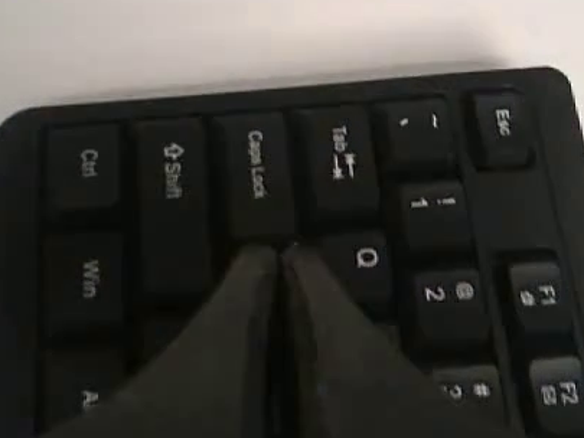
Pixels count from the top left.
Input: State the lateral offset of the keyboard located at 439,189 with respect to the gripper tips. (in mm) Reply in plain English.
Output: The lateral offset of the keyboard located at 439,189 from the gripper fingertips is 36 mm to the right.
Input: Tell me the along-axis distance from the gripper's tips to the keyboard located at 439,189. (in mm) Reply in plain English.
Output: Only counting the approach direction, the keyboard located at 439,189 is forward of the fingertip plane by 41 mm.
